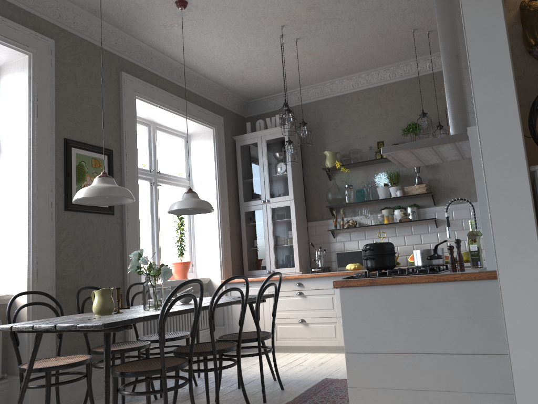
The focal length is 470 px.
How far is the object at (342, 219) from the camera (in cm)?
584.8
